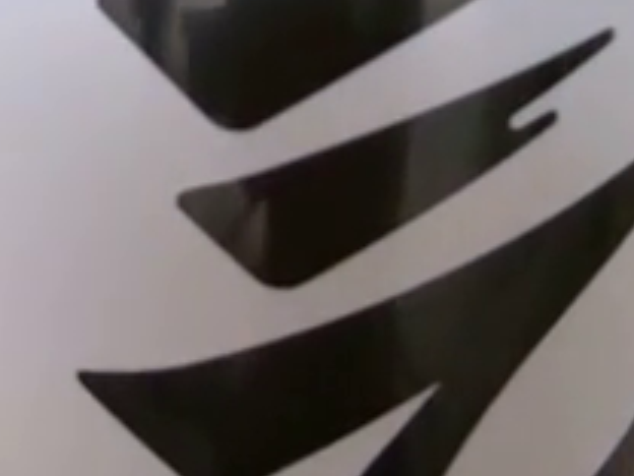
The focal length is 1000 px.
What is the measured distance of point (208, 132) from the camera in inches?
2.18

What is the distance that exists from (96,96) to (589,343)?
1.38 inches

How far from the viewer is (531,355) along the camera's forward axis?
0.211ft

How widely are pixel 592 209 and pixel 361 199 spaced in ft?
0.049

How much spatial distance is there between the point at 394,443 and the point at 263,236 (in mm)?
16

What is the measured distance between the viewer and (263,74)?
55mm

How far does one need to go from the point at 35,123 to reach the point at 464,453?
0.112 ft

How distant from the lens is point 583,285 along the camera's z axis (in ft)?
0.211

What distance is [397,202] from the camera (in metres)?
0.058

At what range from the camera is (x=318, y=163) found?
5.7cm

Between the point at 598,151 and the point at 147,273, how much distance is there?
0.028 m

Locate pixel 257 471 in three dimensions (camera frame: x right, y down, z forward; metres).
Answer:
(-0.004, 0.015, 0.062)

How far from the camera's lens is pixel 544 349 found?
0.212 feet

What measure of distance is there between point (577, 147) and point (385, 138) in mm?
12

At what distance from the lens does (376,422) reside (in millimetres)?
62

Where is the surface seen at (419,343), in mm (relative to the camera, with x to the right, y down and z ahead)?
(6, 7, 61)

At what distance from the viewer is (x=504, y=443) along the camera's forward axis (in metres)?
0.066

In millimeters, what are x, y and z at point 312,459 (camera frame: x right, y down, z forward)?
(0, 14, 63)
